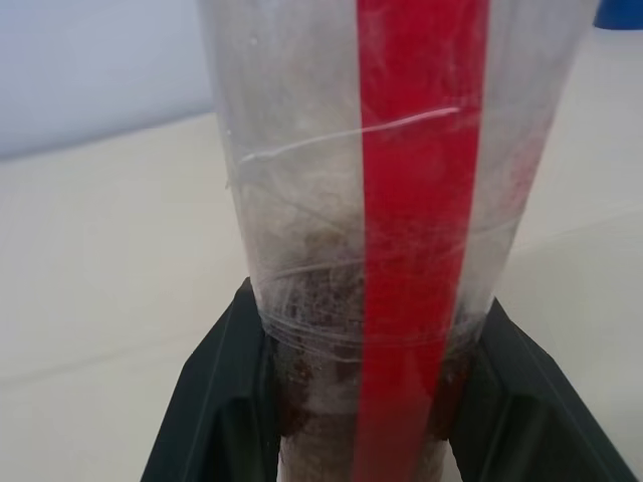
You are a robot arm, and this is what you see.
Operator: Is the point at (311, 454) at less than 10 cm from the camera? Answer yes or no.
Robot: yes
Operator: How much distance separates the camera from the point at (340, 400), in centimetres? Digits only.
Robot: 6.3
Operator: For this image, determine the depth of the point at (270, 362). In centimetres, please. Digits only.
Robot: 6.4
Operator: i need the depth for the point at (334, 391)
In centimetres, please. Digits only.
Robot: 6.2
Operator: What distance separates the point at (263, 330) from the camera, in centimetres? Digits only.
Robot: 6.5
